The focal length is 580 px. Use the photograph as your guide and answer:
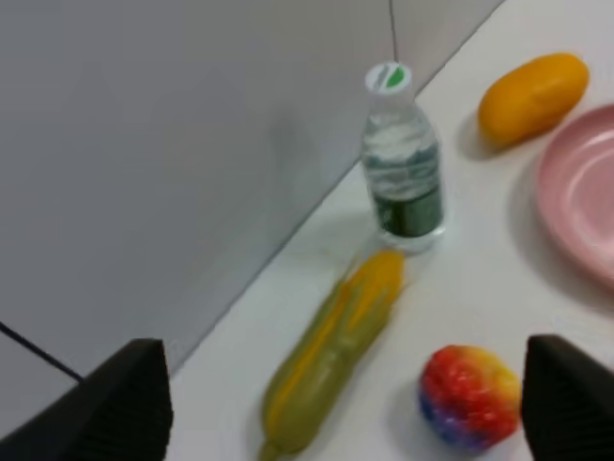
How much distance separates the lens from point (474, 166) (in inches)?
20.81

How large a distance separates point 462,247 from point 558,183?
0.321 ft

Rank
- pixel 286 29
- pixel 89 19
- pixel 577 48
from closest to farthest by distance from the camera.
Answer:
1. pixel 89 19
2. pixel 286 29
3. pixel 577 48

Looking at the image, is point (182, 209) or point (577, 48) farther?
point (577, 48)

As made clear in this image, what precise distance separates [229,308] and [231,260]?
4.3 cm

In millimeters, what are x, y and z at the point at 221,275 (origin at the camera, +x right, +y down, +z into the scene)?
(-72, 41, 495)

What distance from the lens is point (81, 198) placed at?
35.7 centimetres

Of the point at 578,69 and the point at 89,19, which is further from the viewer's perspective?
the point at 578,69

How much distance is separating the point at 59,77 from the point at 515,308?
0.336 m

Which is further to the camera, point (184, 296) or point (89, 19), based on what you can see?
point (184, 296)

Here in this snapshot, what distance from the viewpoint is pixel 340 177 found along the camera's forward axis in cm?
57.9

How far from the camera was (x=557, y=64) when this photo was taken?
1.693 feet

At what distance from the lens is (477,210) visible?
495mm

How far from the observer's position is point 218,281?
1.624ft

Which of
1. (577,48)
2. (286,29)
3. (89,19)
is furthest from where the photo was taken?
(577,48)

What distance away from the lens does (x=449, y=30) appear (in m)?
0.622

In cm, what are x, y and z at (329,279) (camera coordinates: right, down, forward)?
(2.0, 4.4, 49.3)

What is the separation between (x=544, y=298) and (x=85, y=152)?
32.8 cm

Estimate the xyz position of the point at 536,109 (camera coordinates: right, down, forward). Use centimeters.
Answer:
(20.2, -10.2, 51.5)

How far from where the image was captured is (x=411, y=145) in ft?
1.353

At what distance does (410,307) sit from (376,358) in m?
0.052

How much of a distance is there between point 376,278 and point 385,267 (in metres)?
0.014

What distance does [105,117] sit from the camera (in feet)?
1.137
